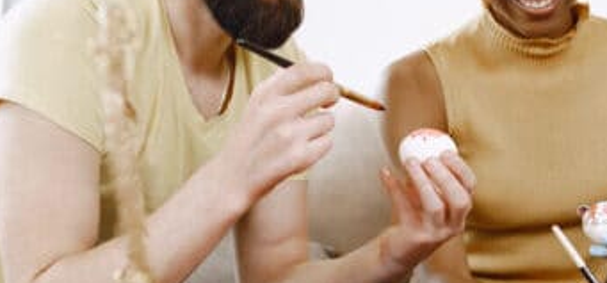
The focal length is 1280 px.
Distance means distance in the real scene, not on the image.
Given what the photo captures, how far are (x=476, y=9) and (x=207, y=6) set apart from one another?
53.8 inches

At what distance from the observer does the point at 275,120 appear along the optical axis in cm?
136

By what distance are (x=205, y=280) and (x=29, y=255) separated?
831 millimetres

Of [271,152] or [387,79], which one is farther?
[387,79]

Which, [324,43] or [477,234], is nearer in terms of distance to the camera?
[477,234]

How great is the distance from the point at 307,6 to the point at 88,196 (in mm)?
1827

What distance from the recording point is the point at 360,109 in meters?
2.60

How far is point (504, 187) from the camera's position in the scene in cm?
192

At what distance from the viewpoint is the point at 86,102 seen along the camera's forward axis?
149 centimetres

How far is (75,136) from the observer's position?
1.46 m

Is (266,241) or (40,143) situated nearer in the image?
(40,143)

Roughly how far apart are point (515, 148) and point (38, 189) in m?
0.82

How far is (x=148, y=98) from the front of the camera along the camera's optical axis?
1.64 m

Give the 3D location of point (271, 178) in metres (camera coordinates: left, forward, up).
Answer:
(0.03, 1.38, -0.04)

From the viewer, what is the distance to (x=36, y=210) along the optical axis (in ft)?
4.64

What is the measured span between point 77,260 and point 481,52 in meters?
0.86

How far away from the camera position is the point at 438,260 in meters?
1.83

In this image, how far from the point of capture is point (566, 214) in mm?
1922

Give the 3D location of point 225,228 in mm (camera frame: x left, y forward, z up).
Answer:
(86, 1409, -96)

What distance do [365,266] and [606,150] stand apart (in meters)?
0.56

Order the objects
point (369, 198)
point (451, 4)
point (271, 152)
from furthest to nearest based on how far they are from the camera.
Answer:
1. point (451, 4)
2. point (369, 198)
3. point (271, 152)

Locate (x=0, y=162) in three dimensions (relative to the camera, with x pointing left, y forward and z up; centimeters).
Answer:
(34, 145, -2)

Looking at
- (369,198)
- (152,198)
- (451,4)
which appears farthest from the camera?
(451,4)
